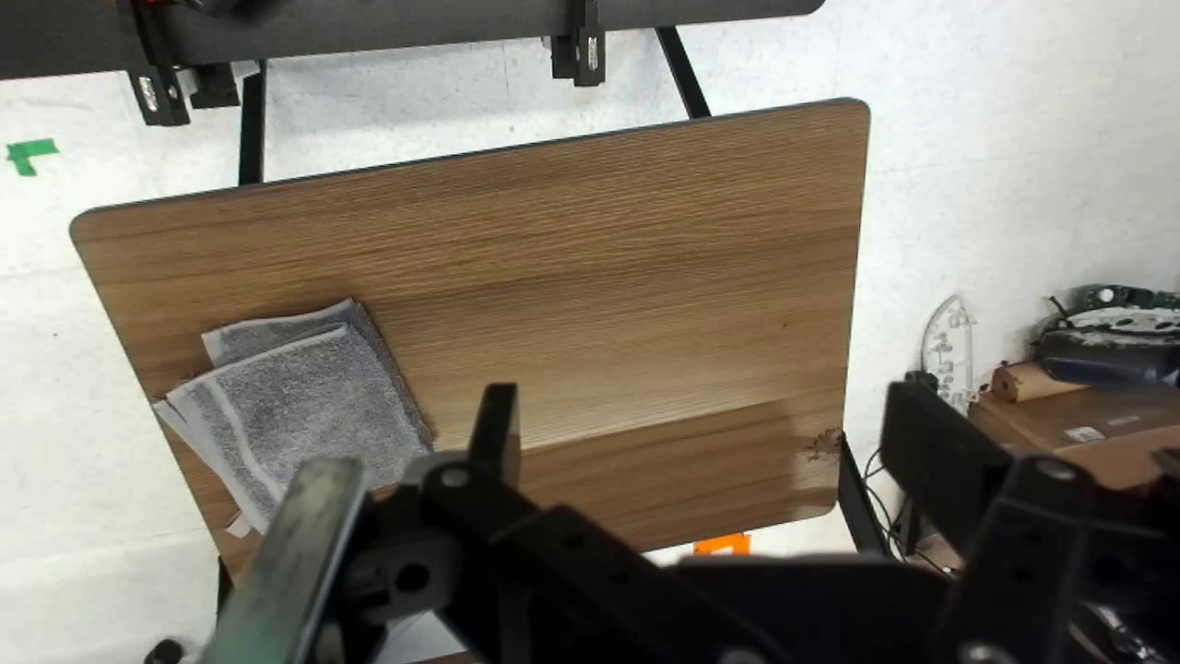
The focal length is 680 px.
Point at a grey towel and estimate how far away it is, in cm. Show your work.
Pixel: (304, 397)
Endpoints: (200, 457), (393, 360)
Size in the image = √((393 - 200)² + (457 - 360)²) = 216 px
Actual size ≈ 17.2 cm
Distance = focal length · actual size / size in the image = 680 · 17.2 / 216 = 54.1 cm
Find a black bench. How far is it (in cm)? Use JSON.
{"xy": [387, 32], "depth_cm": 43.3}
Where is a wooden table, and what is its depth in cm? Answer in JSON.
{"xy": [627, 278], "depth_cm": 57.0}
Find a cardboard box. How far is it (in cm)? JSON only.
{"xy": [1032, 419], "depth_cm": 135.5}
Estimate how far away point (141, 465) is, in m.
1.248
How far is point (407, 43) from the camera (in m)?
0.438
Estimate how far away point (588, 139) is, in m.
0.514
